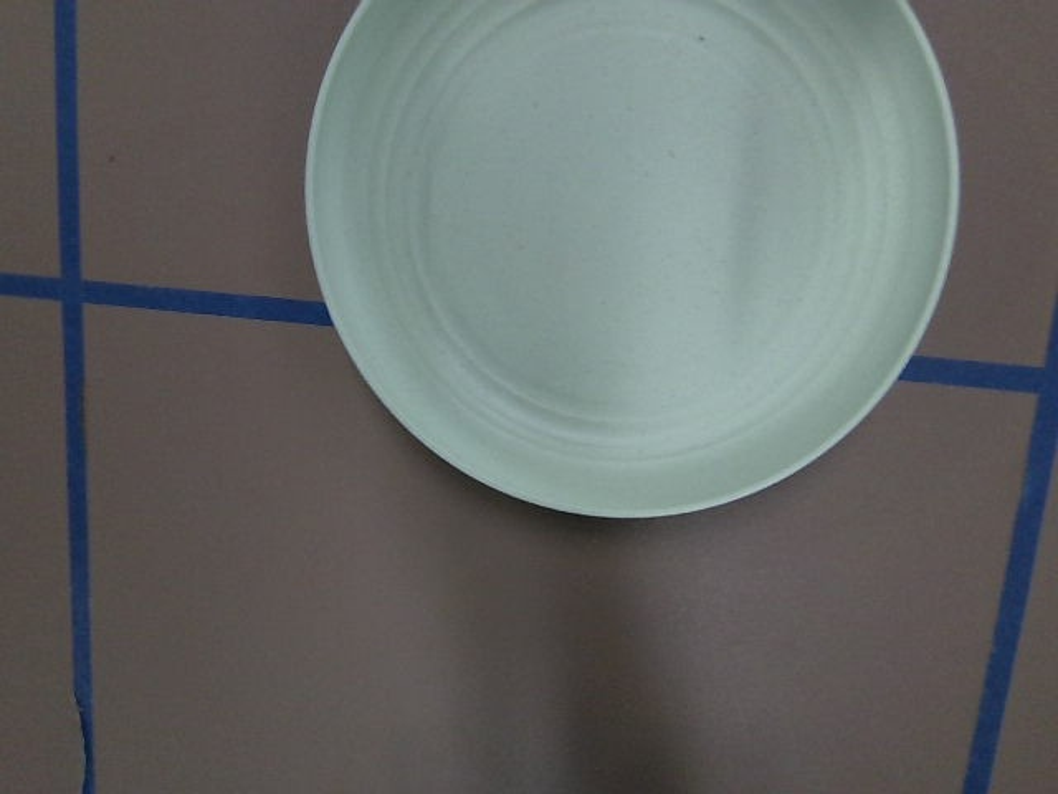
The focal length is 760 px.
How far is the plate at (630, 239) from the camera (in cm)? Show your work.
Real size ≈ 22.8 cm
Edge pixels: (314, 258), (948, 258)
Size in the image = 948 - 314 = 634 px
Depth = focal length × real size / size in the image = 760 × 22.8 / 634 = 27.3 cm
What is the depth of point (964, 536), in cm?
30.4
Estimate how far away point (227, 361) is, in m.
0.332
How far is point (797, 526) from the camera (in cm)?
31.1
